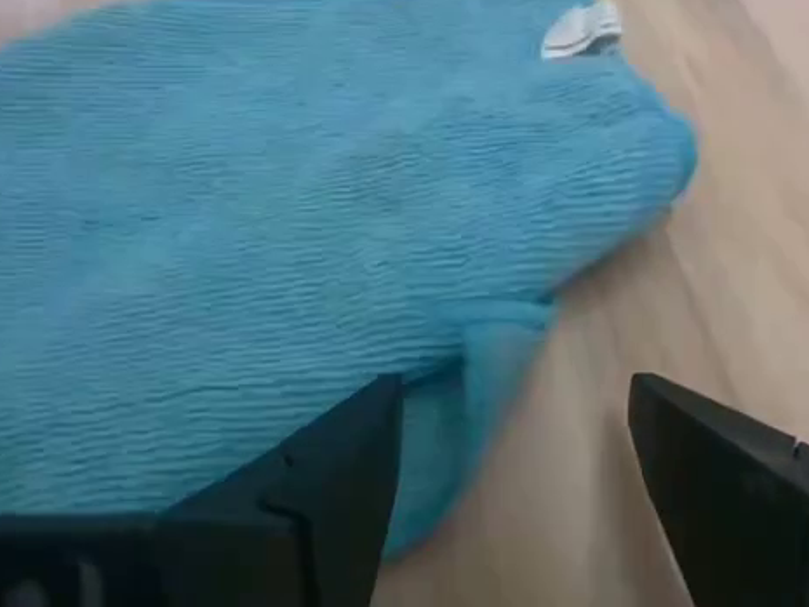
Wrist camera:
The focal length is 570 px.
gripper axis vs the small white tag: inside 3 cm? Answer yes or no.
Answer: No
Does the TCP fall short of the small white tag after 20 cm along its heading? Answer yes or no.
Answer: No
